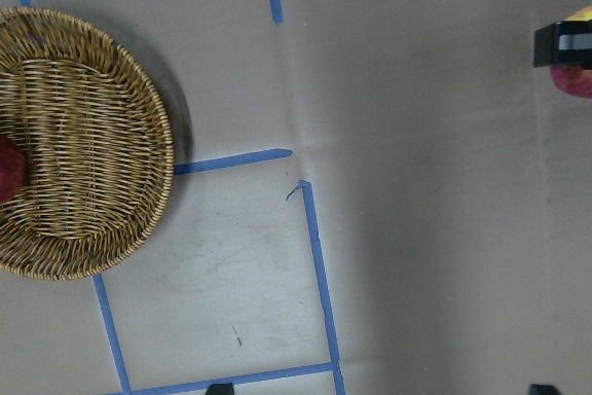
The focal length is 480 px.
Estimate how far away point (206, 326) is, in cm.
52.2
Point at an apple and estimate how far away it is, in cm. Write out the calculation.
Location: (12, 158)
Edge pixels: (12, 142), (12, 198)
Size in pixels = 198 − 142 = 56 px
Real size ≈ 5.3 cm
Distance from the camera = focal length × real size ÷ size in pixels = 480 × 5.3 ÷ 56 = 45.4 cm
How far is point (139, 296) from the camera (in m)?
0.515
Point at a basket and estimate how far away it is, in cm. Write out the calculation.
Location: (83, 112)
Edge pixels: (86, 23), (86, 276)
Size in pixels = 276 − 23 = 253 px
Real size ≈ 23.3 cm
Distance from the camera = focal length × real size ÷ size in pixels = 480 × 23.3 ÷ 253 = 44.2 cm
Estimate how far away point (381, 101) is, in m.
0.468
